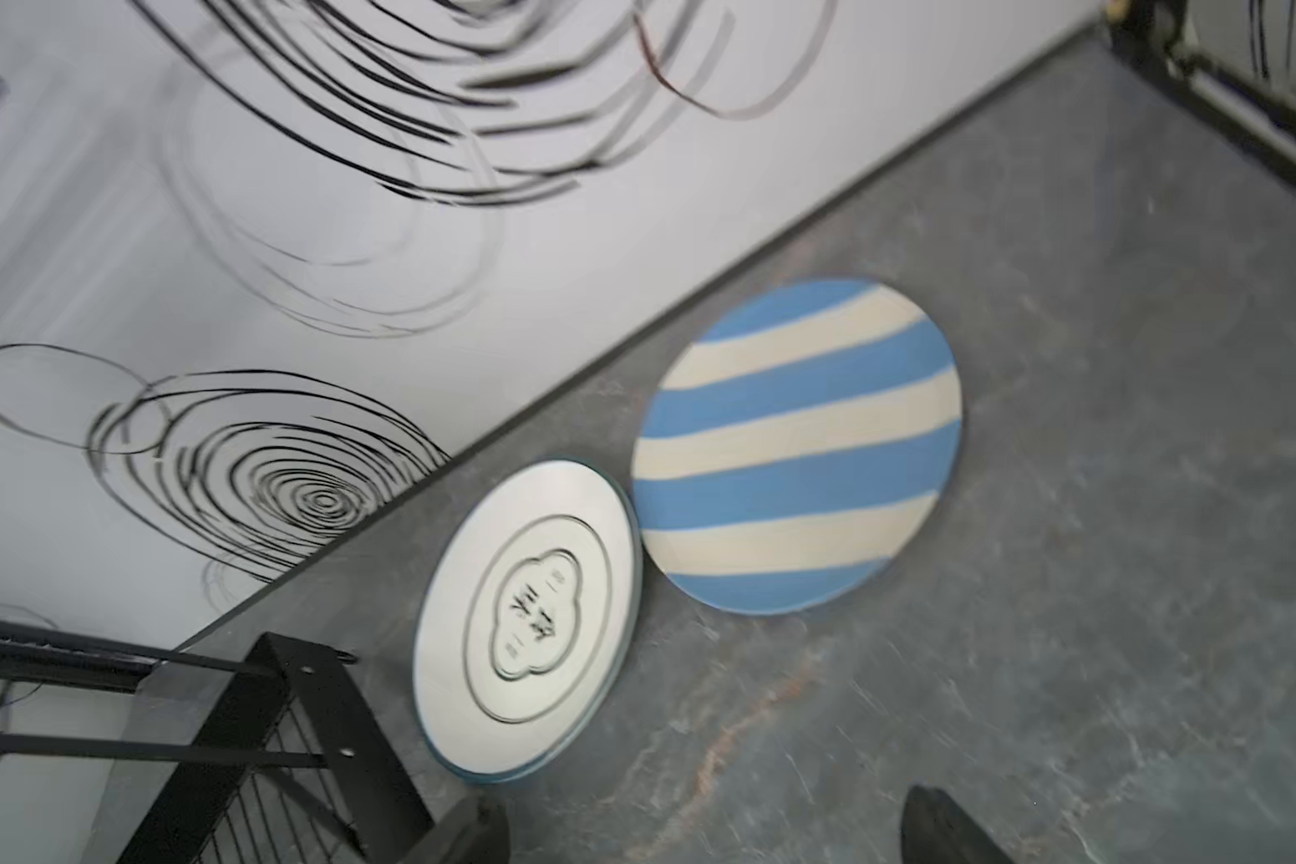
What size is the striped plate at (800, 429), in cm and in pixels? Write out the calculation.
Actual size ≈ 19.7 cm
Edges: (664, 571), (930, 320)
Size in the image = √((930 − 664)² + (571 − 320)²) = 366 px
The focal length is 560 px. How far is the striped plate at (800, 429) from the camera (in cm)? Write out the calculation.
Distance from the camera = focal length × actual size / size in the image = 560 × 19.7 / 366 = 30.1 cm
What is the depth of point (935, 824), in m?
0.084
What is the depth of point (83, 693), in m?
0.696
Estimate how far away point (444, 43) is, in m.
0.313
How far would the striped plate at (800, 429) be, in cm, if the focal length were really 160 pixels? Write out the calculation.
Distance from the camera = focal length × actual size / size in the image = 160 × 19.7 / 366 = 8.6 cm
